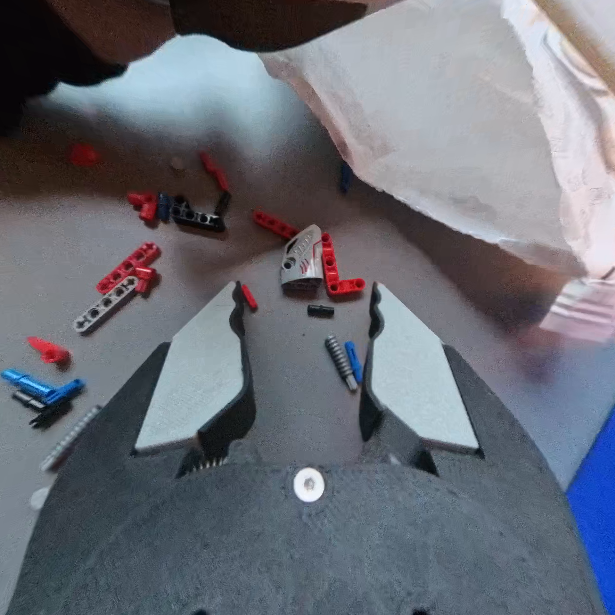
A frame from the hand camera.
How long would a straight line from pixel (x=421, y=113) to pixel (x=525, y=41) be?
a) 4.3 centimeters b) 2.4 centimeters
a) 4.3 centimeters
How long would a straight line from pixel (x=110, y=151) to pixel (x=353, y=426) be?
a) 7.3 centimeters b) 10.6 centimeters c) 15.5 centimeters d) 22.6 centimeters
d) 22.6 centimeters
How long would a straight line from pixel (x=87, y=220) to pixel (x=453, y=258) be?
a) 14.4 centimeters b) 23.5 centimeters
b) 23.5 centimeters
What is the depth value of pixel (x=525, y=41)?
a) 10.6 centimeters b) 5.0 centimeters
a) 10.6 centimeters
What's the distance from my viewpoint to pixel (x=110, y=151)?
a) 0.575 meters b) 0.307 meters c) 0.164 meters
c) 0.164 meters
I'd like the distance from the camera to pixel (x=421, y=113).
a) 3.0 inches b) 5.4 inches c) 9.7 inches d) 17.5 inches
b) 5.4 inches
